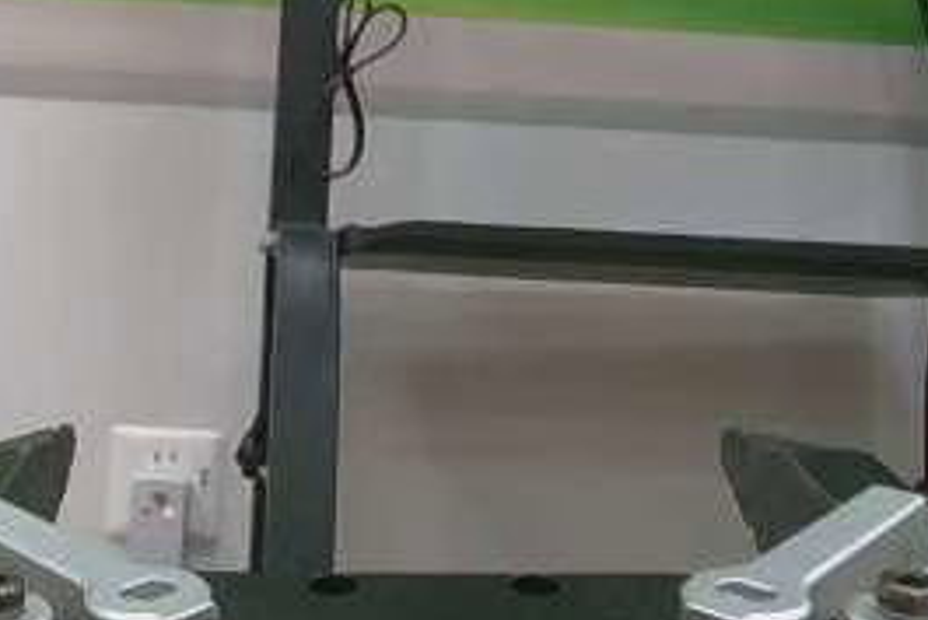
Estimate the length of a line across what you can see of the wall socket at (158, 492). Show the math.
Real size ≈ 8.6 cm
Edge pixels: (110, 492), (222, 492)
Apparent size = 222 - 110 = 112 px
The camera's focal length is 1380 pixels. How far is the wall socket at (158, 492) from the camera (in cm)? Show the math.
Depth = focal length × real size / apparent size = 1380 × 8.6 / 112 = 106.0 cm
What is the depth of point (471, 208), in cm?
110.1
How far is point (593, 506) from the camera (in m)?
1.083
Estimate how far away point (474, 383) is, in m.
1.087
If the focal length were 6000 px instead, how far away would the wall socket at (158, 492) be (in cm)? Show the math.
Depth = focal length × real size / apparent size = 6000 × 8.6 / 112 = 460.7 cm
